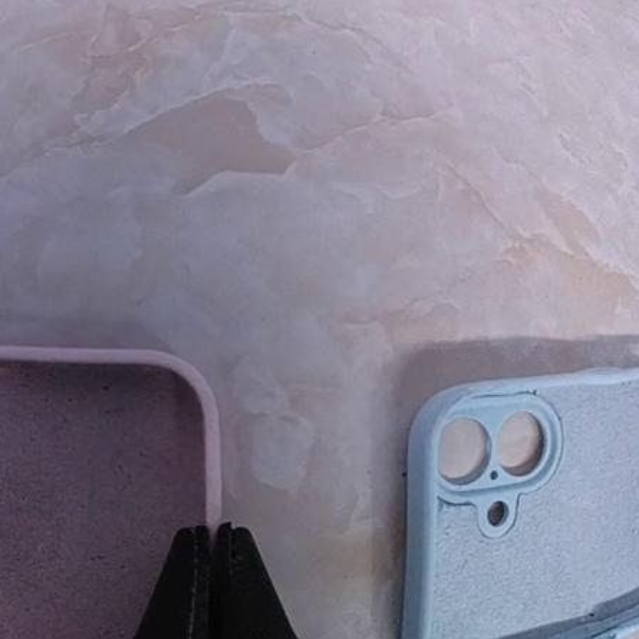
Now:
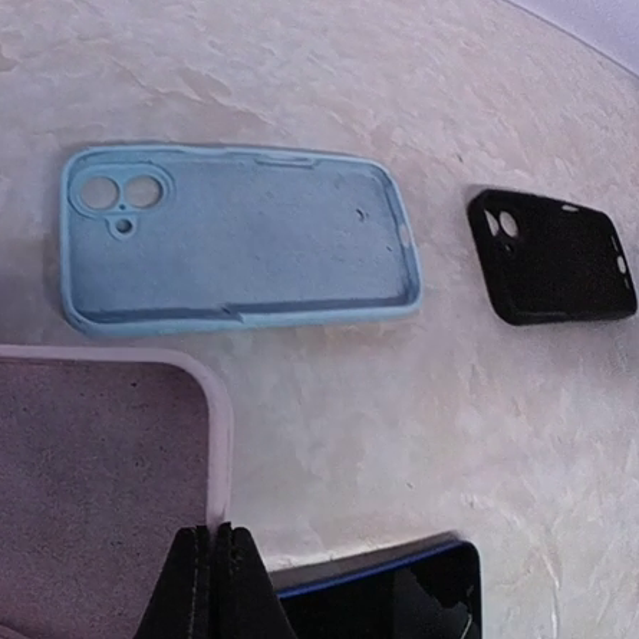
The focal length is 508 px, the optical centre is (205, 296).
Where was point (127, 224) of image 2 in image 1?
[500, 509]
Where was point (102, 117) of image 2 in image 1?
[453, 288]
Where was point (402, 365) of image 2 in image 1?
out of view
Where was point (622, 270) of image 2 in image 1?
out of view
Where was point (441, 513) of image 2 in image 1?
out of view
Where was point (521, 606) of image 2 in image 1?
out of view
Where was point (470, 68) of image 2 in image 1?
out of view
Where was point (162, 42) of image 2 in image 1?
[506, 134]
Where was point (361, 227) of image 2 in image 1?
out of view
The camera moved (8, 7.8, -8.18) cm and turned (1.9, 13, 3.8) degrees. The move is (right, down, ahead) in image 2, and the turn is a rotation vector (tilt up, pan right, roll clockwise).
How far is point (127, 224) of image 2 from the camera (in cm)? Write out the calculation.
In image 1: (500, 509)
Lens distortion: too large to triangulate
Depth by eye ≈ 19.4 cm
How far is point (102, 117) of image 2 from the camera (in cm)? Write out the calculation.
In image 1: (453, 288)
Lens distortion: too large to triangulate
Depth by eye ≈ 21.2 cm
